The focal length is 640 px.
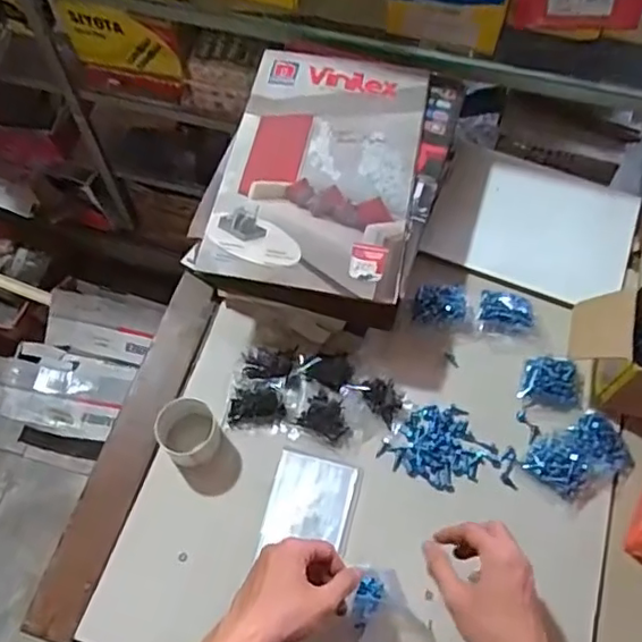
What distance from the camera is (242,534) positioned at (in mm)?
659

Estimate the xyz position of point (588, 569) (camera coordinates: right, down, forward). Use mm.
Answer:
(267, 249, 643)

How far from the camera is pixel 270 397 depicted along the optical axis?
0.709 meters

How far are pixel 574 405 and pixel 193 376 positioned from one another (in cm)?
42.7

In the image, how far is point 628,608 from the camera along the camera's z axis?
2.055ft

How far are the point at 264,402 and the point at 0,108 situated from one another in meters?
1.025

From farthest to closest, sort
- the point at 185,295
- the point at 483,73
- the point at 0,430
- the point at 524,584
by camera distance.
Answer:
the point at 0,430
the point at 483,73
the point at 185,295
the point at 524,584

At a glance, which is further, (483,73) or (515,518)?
(483,73)

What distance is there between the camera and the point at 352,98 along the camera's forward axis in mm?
778

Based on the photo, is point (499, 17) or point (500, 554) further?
point (499, 17)

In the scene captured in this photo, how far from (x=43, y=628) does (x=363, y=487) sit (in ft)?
1.112

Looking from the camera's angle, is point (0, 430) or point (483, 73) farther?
point (0, 430)

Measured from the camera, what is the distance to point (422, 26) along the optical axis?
31.52 inches

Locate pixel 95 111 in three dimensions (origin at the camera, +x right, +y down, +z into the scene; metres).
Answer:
(-0.418, -0.388, 1.194)

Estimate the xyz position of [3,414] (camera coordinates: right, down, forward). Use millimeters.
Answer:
(-705, 208, 1431)

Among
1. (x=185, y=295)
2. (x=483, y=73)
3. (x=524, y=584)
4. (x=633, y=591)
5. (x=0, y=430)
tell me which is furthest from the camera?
(x=0, y=430)

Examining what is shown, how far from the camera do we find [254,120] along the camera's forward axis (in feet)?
2.469

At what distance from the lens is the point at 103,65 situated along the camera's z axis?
110.5cm

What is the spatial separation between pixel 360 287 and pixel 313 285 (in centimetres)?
4.7

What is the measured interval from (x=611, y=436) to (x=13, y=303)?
1.418 meters

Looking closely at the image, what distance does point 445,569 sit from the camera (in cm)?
53.6

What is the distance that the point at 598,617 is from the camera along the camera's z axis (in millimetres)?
628

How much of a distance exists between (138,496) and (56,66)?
0.790 metres
